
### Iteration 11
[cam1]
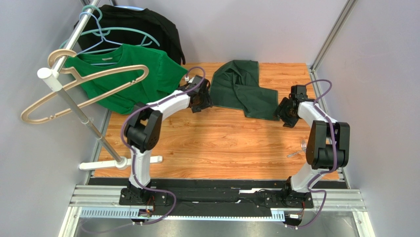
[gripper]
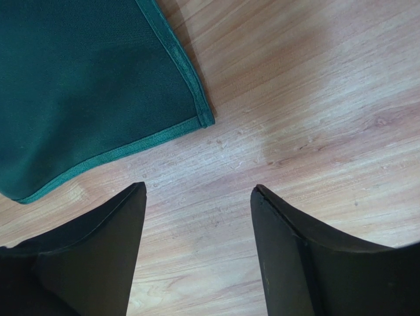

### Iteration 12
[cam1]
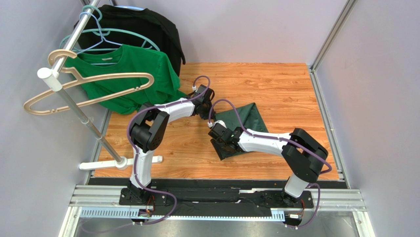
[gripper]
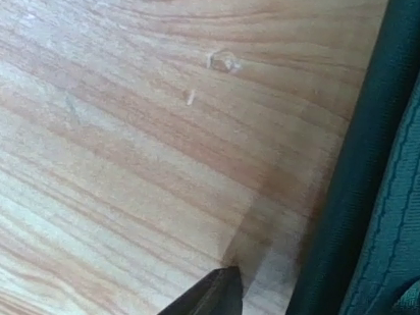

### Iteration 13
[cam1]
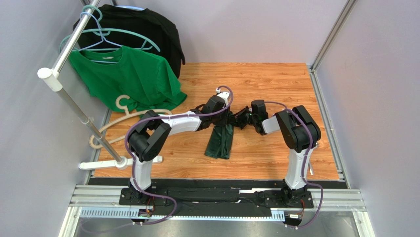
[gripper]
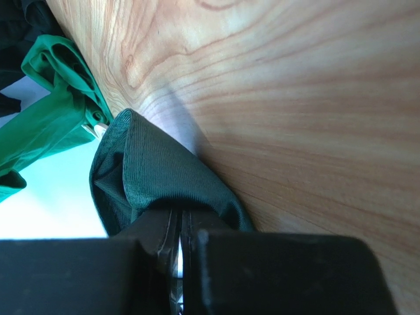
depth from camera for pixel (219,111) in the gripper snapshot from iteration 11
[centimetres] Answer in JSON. {"estimate_cm": 15.8}
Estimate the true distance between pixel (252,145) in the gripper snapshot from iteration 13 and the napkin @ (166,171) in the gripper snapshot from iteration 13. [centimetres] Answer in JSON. {"estimate_cm": 3.9}
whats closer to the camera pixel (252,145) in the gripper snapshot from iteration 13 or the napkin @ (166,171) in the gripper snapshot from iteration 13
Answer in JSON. {"estimate": "pixel (252,145) in the gripper snapshot from iteration 13"}
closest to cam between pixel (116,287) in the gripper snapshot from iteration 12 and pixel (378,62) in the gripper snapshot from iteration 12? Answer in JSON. {"estimate": "pixel (378,62) in the gripper snapshot from iteration 12"}
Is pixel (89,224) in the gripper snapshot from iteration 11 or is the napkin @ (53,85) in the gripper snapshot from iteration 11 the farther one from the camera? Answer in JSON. {"estimate": "napkin @ (53,85) in the gripper snapshot from iteration 11"}
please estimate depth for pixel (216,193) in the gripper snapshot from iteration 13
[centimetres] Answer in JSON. {"estimate_cm": 10.8}
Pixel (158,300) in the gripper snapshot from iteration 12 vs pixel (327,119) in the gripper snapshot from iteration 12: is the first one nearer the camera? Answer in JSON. {"estimate": false}
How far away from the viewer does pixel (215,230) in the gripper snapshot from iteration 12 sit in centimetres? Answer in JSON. {"estimate_cm": 14.7}
